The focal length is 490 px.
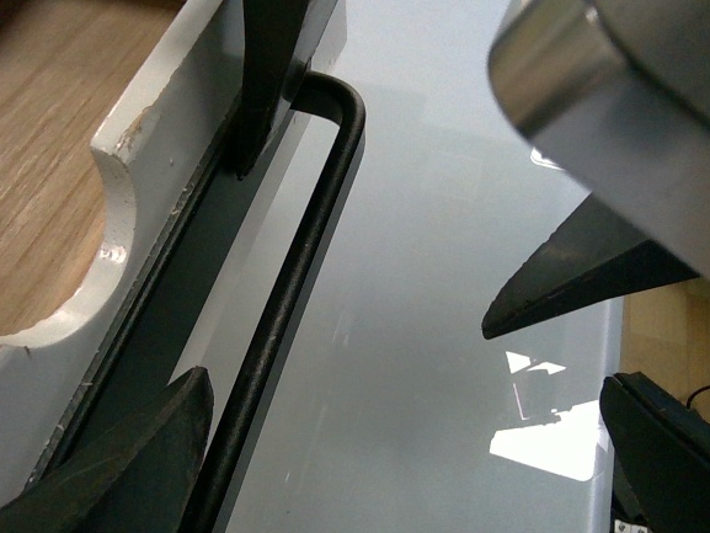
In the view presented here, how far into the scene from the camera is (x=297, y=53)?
120mm

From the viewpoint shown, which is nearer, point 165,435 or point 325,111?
point 165,435

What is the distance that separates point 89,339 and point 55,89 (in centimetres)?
14.8

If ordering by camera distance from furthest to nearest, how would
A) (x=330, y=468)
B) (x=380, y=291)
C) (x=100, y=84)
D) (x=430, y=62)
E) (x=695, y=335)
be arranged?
(x=695, y=335), (x=430, y=62), (x=380, y=291), (x=330, y=468), (x=100, y=84)

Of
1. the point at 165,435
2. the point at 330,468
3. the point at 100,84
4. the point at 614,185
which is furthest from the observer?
the point at 330,468

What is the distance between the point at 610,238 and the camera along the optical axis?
115mm

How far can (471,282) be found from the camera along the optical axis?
0.304 meters

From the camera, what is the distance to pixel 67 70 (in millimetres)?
203

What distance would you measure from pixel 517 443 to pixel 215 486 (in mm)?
204

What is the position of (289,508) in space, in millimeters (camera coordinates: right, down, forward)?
(-33, 124, 247)

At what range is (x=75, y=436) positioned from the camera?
0.311 ft

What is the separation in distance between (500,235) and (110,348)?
264mm

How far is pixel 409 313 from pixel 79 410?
0.715 ft

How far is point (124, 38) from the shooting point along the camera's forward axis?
8.36 inches

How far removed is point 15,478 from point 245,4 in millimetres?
105

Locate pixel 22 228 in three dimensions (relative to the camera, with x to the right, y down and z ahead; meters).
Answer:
(-0.114, -0.013, 0.168)

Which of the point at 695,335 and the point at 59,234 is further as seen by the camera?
the point at 695,335

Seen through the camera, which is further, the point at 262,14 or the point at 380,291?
the point at 380,291

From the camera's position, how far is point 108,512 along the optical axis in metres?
0.066

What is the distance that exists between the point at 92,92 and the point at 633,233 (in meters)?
0.198

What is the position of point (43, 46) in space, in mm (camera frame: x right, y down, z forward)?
(-132, -93, 210)

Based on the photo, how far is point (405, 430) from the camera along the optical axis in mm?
263

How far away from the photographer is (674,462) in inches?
3.09
